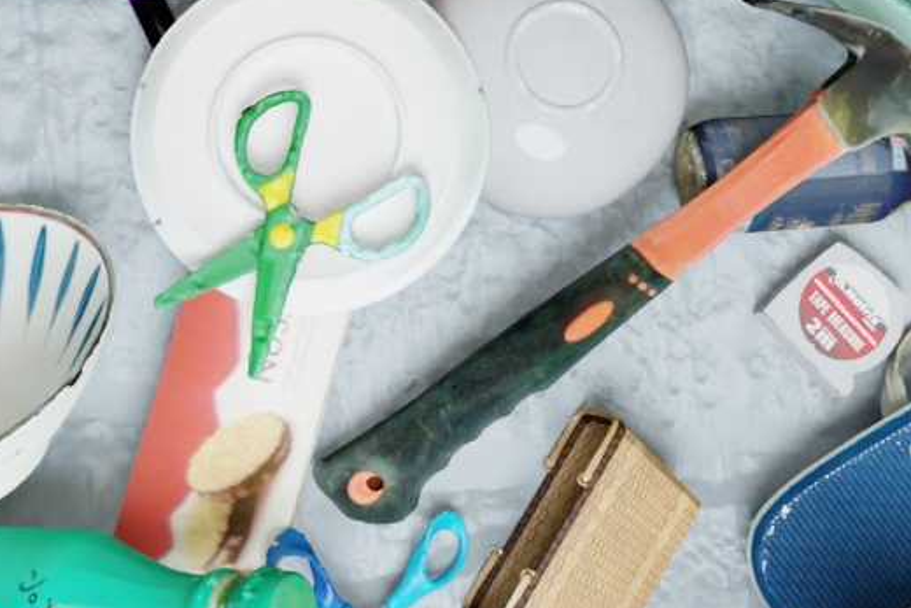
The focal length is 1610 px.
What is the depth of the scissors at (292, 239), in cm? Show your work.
Edges: (308, 96), (159, 307)
Physical span across the line of sight ≈ 11.0 cm
Span in the image = √((308 - 159)² + (307 - 96)²) = 258 px
Depth = focal length · physical span / span in the image = 1610 · 11.0 / 258 = 68.6 cm
